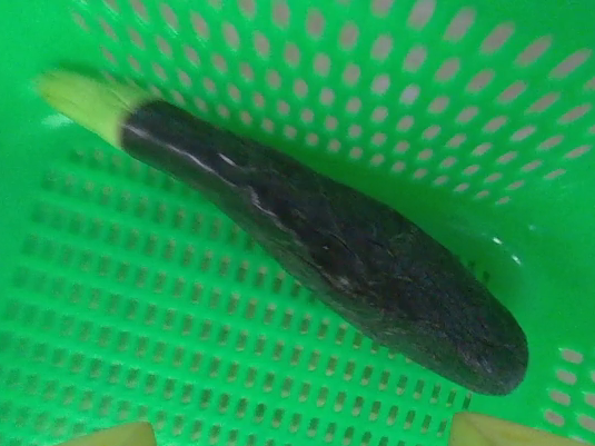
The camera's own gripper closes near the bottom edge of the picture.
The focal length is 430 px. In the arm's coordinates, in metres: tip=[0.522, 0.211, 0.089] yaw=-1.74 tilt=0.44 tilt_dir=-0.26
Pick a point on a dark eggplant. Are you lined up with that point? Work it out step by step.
Dark eggplant: pixel (324, 245)
Going straight down, the gripper lands at: (292, 371)
Gap right in the image ≈ 0.008 m
Gap up in the image ≈ 0.043 m
Image right, in the arm's axes = (cos(yaw), sin(yaw)) = (cos(-1.74), sin(-1.74)) = (-0.168, -0.986)
Image up, in the arm's axes = (-sin(yaw), cos(yaw)) = (0.986, -0.168)
Move = gap right × image right + gap up × image up = 0.008 × (-0.168, -0.986) + 0.043 × (0.986, -0.168) = (0.041, -0.015) m
Goal = tip + move = (0.522, 0.211) + (0.041, -0.015) = (0.563, 0.196) m
Length of the move = √(0.041² + (-0.015)²) = 0.044 m
Lined up (within 0.02 m)? 0.044 ≥ 0.02, so no
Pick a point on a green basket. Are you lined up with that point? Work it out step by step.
Green basket: pixel (157, 367)
Going straight down, the gripper lands at: (292, 371)
Gap right in the image ≈ -0.048 m
Gap up in the image ≈ 0.003 m
Image right, in the arm's axes = (cos(yaw), sin(yaw)) = (cos(-1.74), sin(-1.74)) = (-0.168, -0.986)
Image up, in the arm's axes = (-sin(yaw), cos(yaw)) = (0.986, -0.168)
Move = gap right × image right + gap up × image up = -0.048 × (-0.168, -0.986) + 0.003 × (0.986, -0.168) = (0.011, 0.047) m
Goal = tip + move = (0.522, 0.211) + (0.011, 0.047) = (0.533, 0.258) m
Length of the move = √(0.011² + 0.047²) = 0.048 m
Lined up (within 0.02 m)? 0.048 ≥ 0.02, so no
